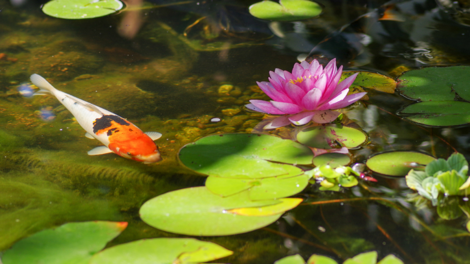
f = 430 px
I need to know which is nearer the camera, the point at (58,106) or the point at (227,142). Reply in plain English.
The point at (227,142) sits closer.

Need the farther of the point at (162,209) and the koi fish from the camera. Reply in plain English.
Probably the koi fish.

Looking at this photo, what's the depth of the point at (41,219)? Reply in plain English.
44.6 cm from the camera.

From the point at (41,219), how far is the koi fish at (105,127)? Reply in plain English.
~13.6 cm

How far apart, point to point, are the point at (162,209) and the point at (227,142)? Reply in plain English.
Best guess: 12.1 cm.

